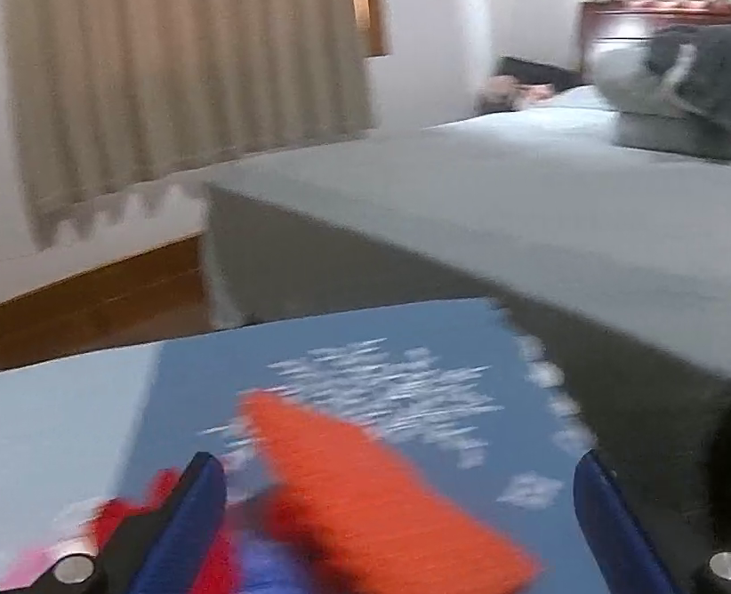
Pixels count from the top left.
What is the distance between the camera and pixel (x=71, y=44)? 161.6 centimeters
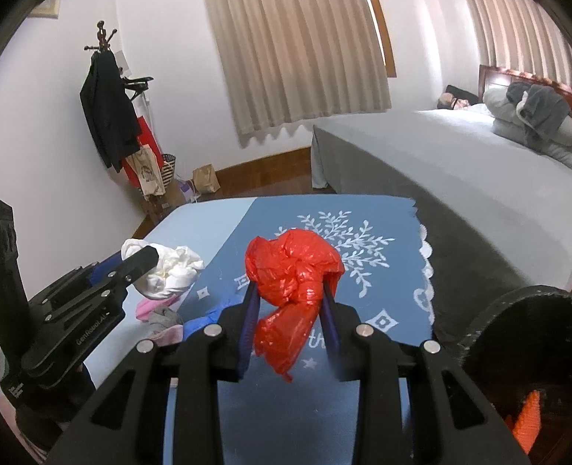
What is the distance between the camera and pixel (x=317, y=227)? 37.1 centimeters
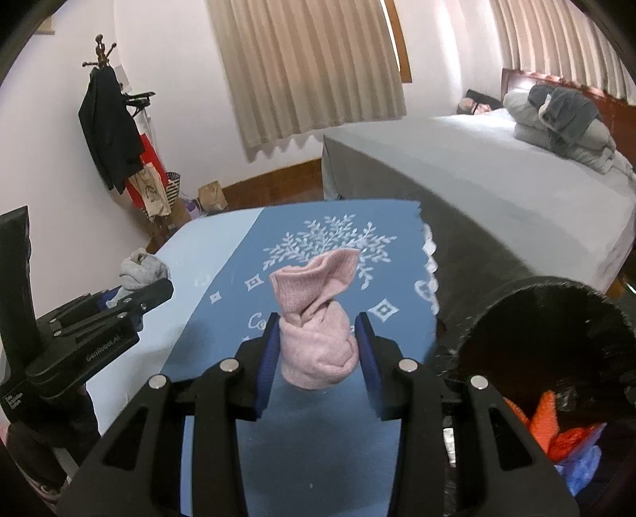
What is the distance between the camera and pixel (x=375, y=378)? 7.9 centimeters
